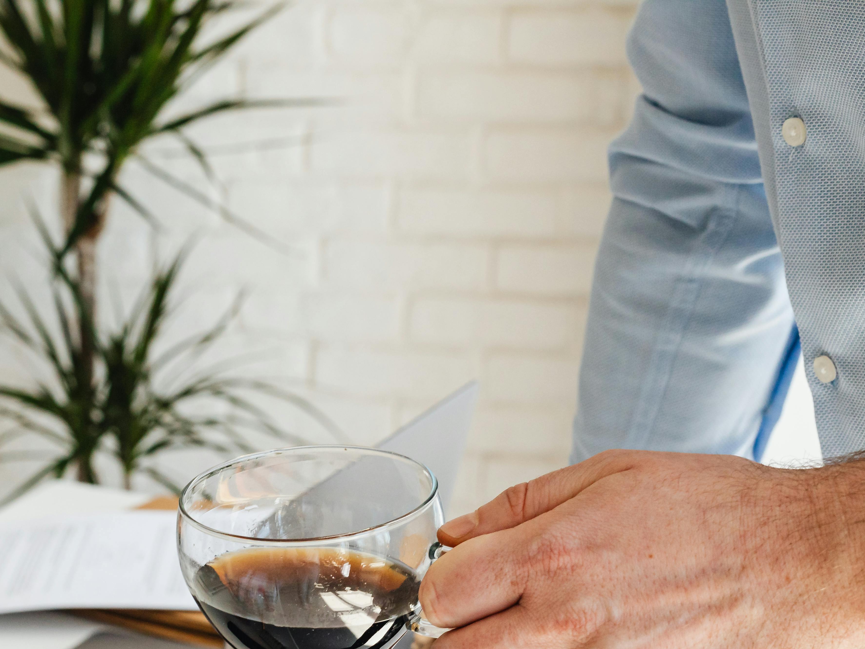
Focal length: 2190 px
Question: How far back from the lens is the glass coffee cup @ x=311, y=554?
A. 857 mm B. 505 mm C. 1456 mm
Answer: A

